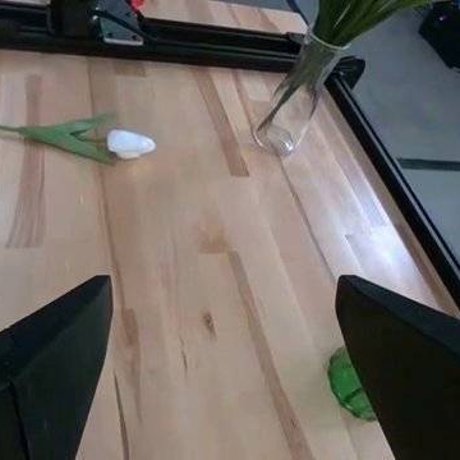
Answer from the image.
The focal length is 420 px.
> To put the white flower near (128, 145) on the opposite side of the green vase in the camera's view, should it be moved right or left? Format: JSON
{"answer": "right"}
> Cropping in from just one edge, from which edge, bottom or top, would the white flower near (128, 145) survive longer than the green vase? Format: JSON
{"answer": "bottom"}
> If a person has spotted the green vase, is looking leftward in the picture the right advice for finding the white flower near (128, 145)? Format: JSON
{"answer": "yes"}
